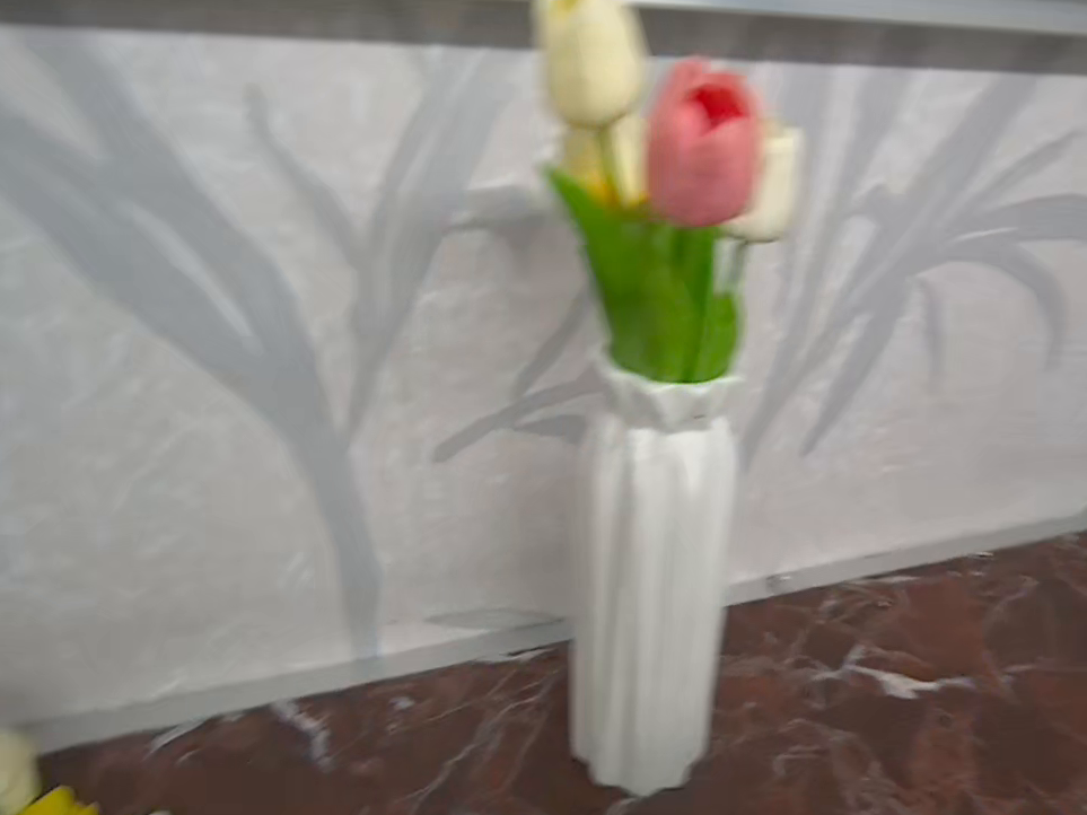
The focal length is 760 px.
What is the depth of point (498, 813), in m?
0.42
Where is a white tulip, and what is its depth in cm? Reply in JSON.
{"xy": [589, 35], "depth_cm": 24.1}
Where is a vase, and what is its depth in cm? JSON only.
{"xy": [657, 463], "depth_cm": 33.6}
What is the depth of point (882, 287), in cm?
54.9
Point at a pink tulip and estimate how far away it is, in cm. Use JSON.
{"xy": [702, 129], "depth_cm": 20.5}
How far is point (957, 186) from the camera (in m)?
0.53
